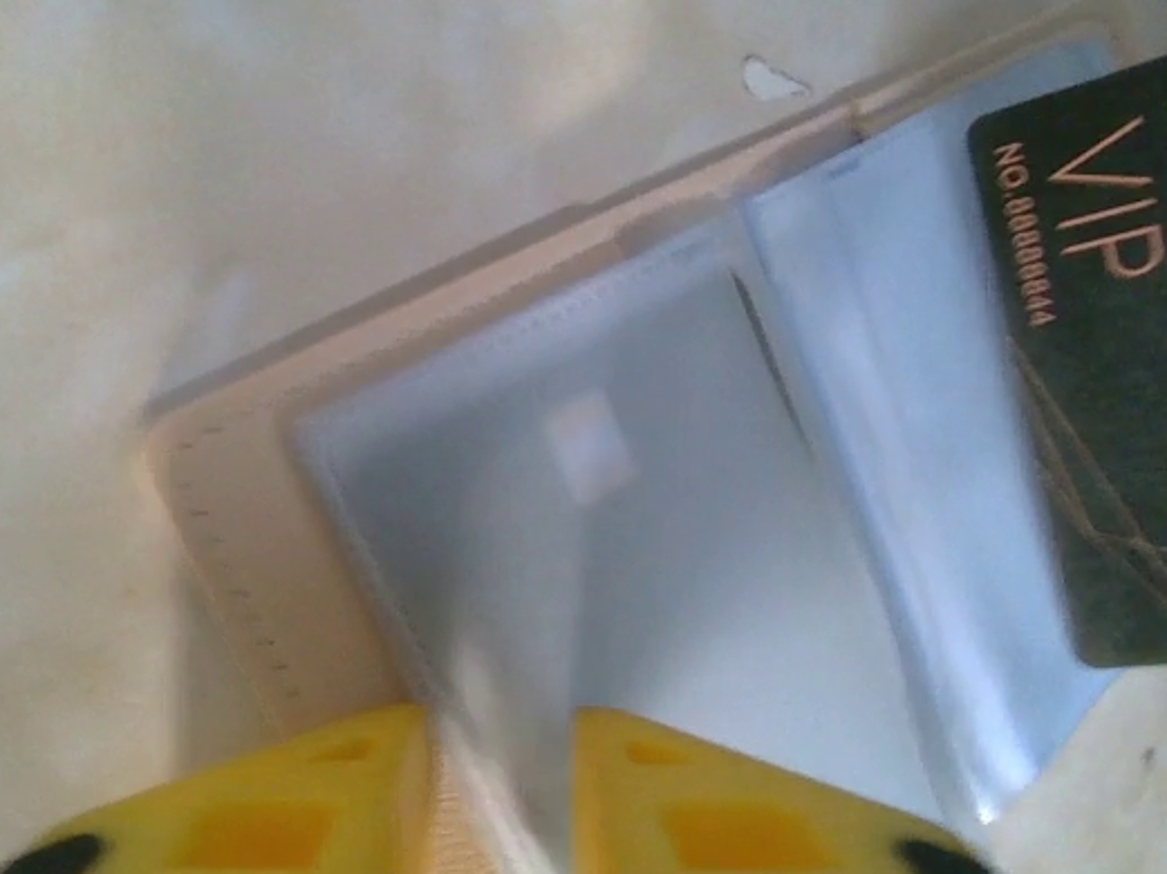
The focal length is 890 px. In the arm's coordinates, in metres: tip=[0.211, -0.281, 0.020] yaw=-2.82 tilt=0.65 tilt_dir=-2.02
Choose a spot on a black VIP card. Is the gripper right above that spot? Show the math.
Black VIP card: at (1098, 173)
Going straight down, the gripper lands at: (480, 738)
Error right in the image ≈ 0.076 m
Error up in the image ≈ 0.066 m
Image right, in the arm's axes = (cos(yaw), sin(yaw)) = (cos(-2.82), sin(-2.82)) = (-0.949, -0.316)
Image up, in the arm's axes = (-sin(yaw), cos(yaw)) = (0.316, -0.949)
Move = error right * image right + error up * image up = 0.076 * (-0.949, -0.316) + 0.066 * (0.316, -0.949) = (-0.051, -0.087) m
New position = tip + move = (0.211, -0.281) + (-0.051, -0.087) = (0.160, -0.368) m
Distance to move = sqrt((-0.051)^2 + (-0.087)^2) = 0.101 m
Lined up (within 0.02 m)? 0.101 >= 0.02, so no
